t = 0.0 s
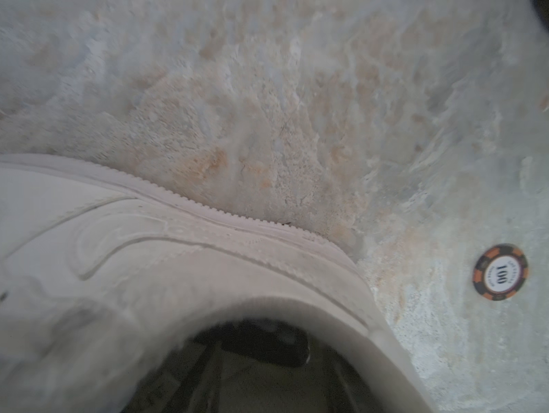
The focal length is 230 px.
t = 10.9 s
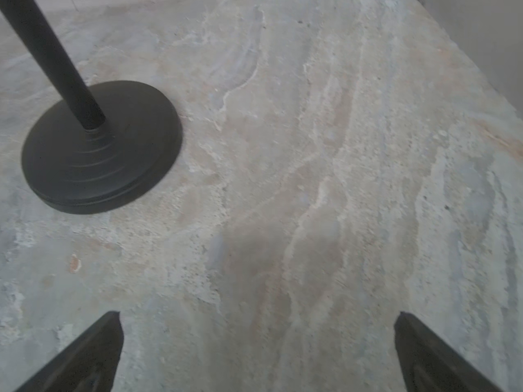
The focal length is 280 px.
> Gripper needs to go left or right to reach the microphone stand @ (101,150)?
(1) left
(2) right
(1) left
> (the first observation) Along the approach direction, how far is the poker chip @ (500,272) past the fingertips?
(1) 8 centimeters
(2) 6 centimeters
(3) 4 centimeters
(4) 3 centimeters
(1) 8 centimeters
